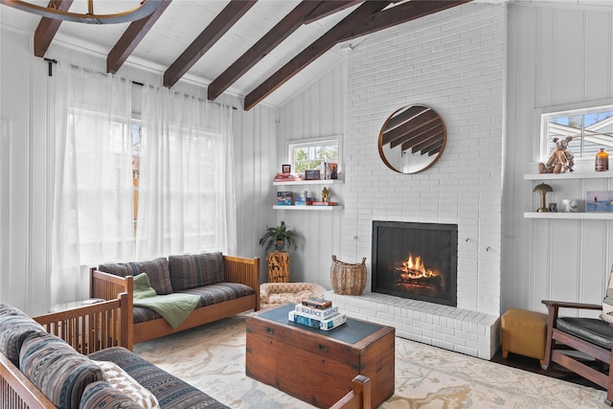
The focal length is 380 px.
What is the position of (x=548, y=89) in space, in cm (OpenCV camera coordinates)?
(229, -109, 357)

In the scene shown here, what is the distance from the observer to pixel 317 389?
8.38ft

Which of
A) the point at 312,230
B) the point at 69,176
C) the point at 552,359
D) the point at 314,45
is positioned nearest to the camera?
the point at 552,359

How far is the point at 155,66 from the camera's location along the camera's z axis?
4.28m

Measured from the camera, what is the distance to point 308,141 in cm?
548

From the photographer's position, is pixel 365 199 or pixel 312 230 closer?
pixel 365 199

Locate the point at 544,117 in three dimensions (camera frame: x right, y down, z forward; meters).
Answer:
(2.27, -0.83, 3.60)

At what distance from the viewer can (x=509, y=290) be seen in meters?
3.79

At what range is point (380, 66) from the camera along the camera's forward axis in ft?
14.6

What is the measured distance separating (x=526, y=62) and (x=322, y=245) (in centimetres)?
320

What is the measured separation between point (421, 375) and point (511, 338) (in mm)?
960

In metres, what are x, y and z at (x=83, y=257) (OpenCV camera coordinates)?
(-2.21, 0.52, 3.74)

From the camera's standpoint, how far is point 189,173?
4.62 metres

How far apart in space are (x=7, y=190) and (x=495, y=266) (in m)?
4.51

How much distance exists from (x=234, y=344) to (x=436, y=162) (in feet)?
9.08

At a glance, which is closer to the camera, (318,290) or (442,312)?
(442,312)

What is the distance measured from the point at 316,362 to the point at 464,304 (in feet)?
6.55

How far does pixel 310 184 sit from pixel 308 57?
1.68 m

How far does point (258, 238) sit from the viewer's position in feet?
18.4

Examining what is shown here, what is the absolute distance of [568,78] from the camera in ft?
11.4

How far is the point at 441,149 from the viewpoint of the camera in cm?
398

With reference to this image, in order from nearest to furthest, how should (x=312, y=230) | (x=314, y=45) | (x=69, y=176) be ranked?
(x=69, y=176) < (x=314, y=45) < (x=312, y=230)
